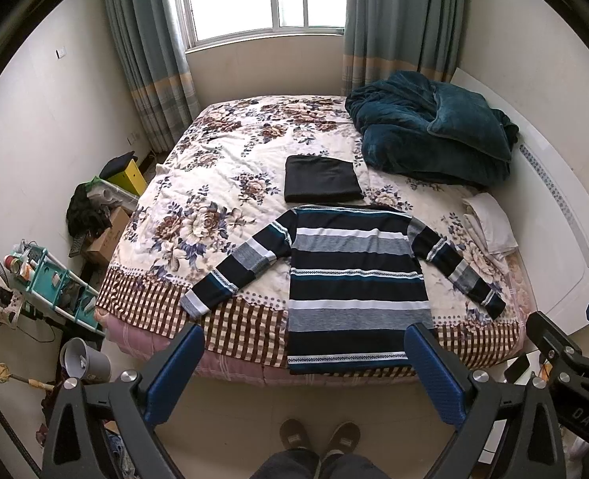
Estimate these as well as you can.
Prompt: Say which is more distant from the camera: the surface at (495, 259) or the surface at (388, 345).
Response: For the surface at (495, 259) versus the surface at (388, 345), the deeper object is the surface at (495, 259).

Prompt: Measure how far the surface at (204, 268) and the surface at (327, 206) are from each other.
Response: Going straight from the surface at (204, 268) to the surface at (327, 206) covers 50.5 centimeters.

Prompt: ok so the surface at (204, 268) and the surface at (439, 173), which one is further away from the camera in this shot
Response: Of the surface at (204, 268) and the surface at (439, 173), the one sitting further away is the surface at (439, 173).

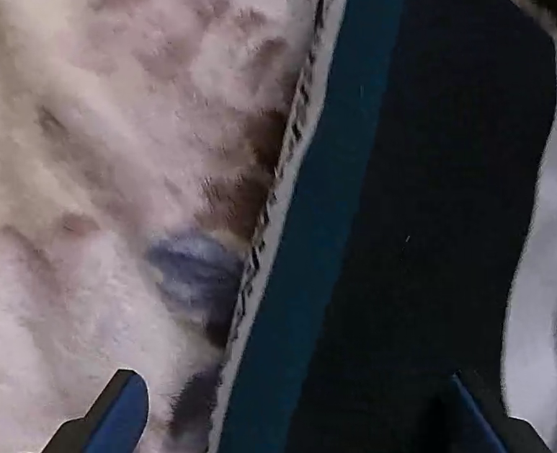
Prompt: Measure how far the surface at (127, 340) and the surface at (0, 107) are from each other.
Response: Going straight from the surface at (127, 340) to the surface at (0, 107) covers 10.1 centimeters.

Prompt: ok so the surface at (251, 24) and the surface at (202, 347), which one is further away from the camera in this shot
Response: Of the surface at (251, 24) and the surface at (202, 347), the one sitting further away is the surface at (251, 24).

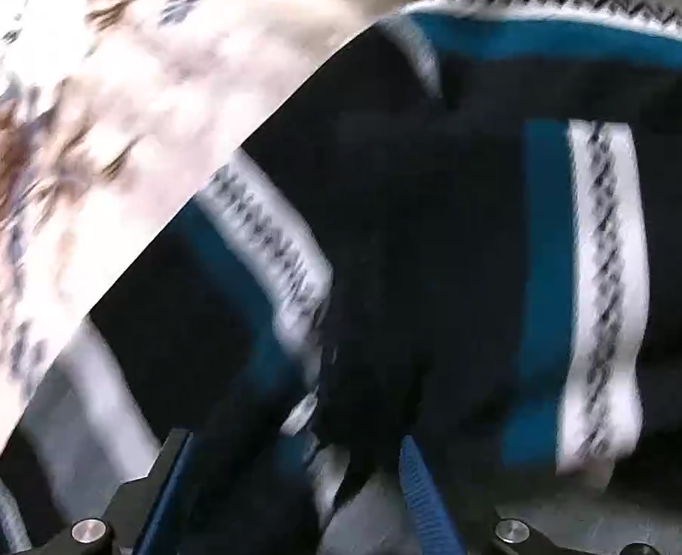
Prompt: Measure how far the surface at (435, 315) and the surface at (186, 152) are from each other.
Response: Going straight from the surface at (435, 315) to the surface at (186, 152) covers 17.7 centimeters.

Prompt: ok so the surface at (210, 243) and the surface at (186, 152), which one is further away from the camera in this shot
Response: Of the surface at (210, 243) and the surface at (186, 152), the one sitting further away is the surface at (186, 152).

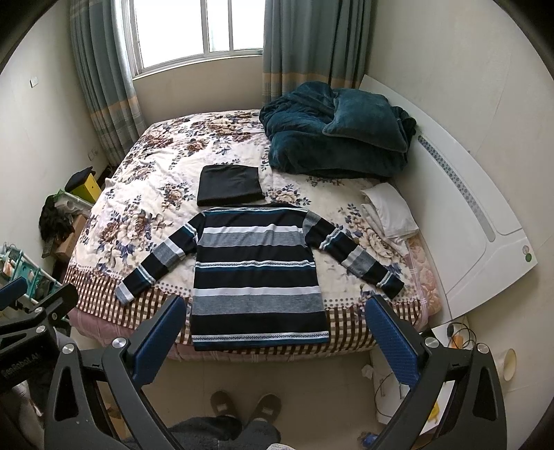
Prompt: Measure how far the surface at (130, 123) and the surface at (167, 281) are from each other.
Response: Going straight from the surface at (130, 123) to the surface at (167, 281) covers 189.7 centimeters.

Prompt: ok so the surface at (403, 269) and the surface at (174, 152), which one is further away from the camera in this shot
Response: Of the surface at (403, 269) and the surface at (174, 152), the one sitting further away is the surface at (174, 152).

